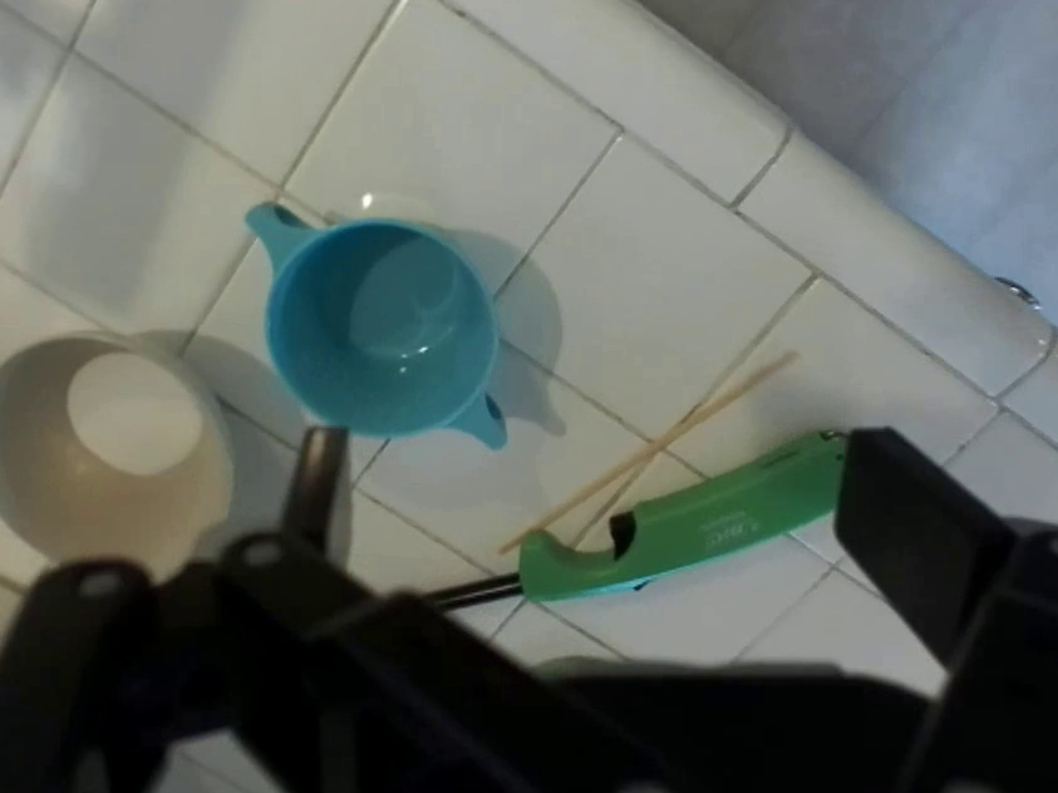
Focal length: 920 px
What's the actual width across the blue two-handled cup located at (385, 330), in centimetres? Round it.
Around 10 centimetres.
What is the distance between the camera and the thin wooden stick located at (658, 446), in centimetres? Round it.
Around 46 centimetres.
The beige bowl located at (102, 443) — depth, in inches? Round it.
Around 19 inches.
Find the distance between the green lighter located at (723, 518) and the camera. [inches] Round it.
Around 17 inches.
